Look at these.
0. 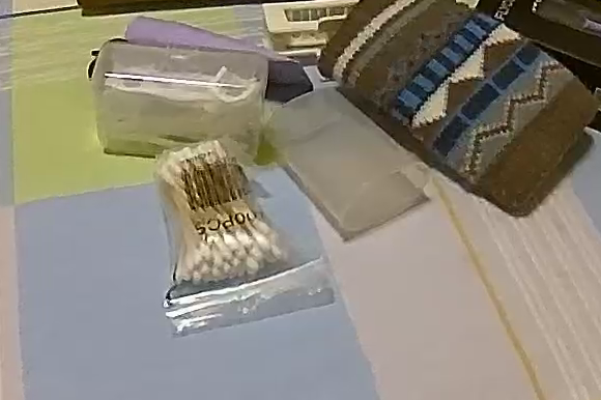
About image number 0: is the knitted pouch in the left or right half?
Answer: right
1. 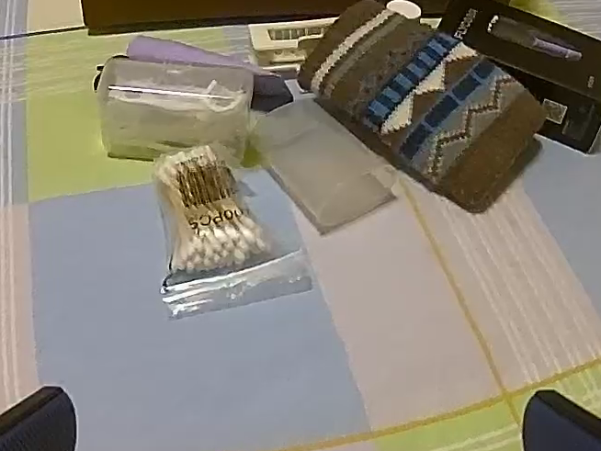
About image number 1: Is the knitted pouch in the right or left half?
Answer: right
